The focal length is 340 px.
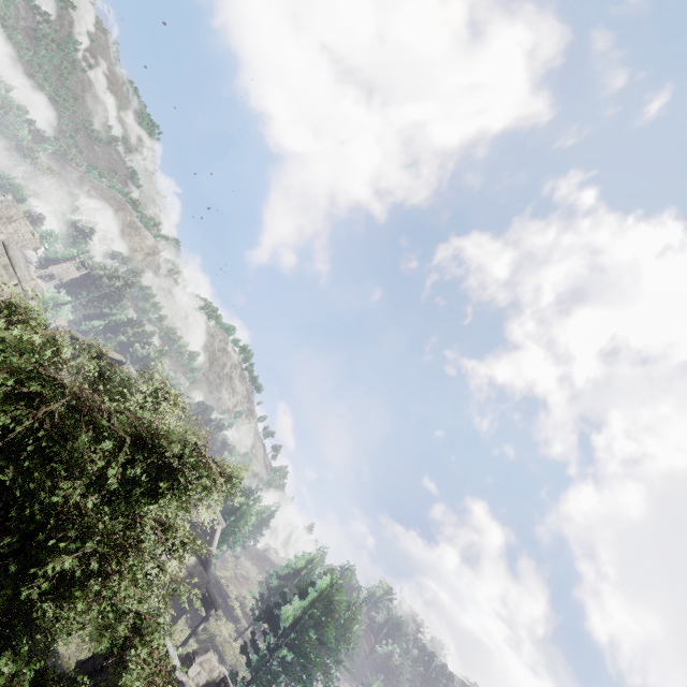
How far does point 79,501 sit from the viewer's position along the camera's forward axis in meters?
5.54

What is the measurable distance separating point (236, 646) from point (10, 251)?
38909mm

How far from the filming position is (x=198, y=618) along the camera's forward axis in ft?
102

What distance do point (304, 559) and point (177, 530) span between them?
37.5 meters

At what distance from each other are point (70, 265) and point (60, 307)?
23927 millimetres

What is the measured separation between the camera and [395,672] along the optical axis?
70.6 m

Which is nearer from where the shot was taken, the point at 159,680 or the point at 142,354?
the point at 159,680

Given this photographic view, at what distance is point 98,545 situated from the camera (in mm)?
5086

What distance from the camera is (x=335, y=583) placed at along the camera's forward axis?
2392 centimetres

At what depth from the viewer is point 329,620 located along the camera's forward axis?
72.1 feet

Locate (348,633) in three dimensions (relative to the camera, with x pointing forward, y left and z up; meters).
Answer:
(28.86, -0.41, -24.40)

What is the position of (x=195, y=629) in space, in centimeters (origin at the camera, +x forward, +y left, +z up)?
(2314, 994, -1927)

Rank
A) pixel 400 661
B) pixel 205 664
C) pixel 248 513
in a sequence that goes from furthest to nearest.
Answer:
pixel 400 661 > pixel 248 513 > pixel 205 664

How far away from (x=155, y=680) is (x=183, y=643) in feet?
81.9

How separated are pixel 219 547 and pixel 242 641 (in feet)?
41.4

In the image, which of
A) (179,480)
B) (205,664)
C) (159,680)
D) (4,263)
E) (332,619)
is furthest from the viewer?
(332,619)

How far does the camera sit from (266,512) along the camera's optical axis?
63.4 meters

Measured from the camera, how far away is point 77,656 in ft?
46.5

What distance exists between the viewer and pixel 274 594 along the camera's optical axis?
37312 mm

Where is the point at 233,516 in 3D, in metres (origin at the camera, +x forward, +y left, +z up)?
(35.62, 11.41, -17.98)

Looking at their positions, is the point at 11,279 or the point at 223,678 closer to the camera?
the point at 223,678

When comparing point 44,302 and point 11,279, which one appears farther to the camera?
point 44,302

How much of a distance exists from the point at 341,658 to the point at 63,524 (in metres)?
54.0
